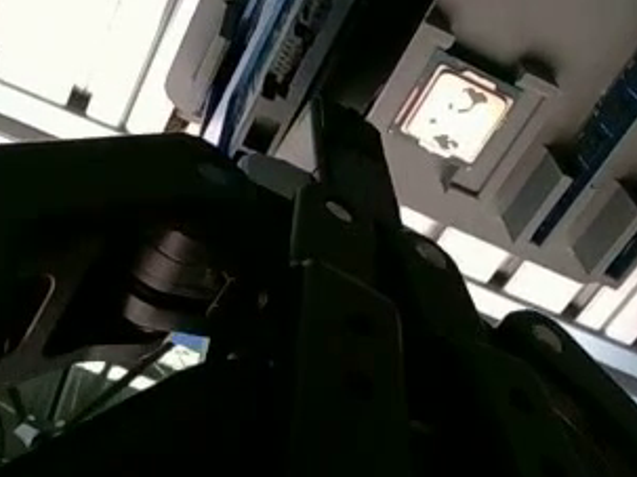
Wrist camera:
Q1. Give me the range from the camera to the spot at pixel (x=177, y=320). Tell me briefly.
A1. Estimated at 4.4 inches.

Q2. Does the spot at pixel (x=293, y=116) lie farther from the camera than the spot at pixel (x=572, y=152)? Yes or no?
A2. no

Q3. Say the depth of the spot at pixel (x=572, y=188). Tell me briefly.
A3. Close to 12.6 inches.

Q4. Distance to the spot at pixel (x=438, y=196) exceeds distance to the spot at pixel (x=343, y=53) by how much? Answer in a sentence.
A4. The spot at pixel (x=438, y=196) is farther by 7.2 inches.

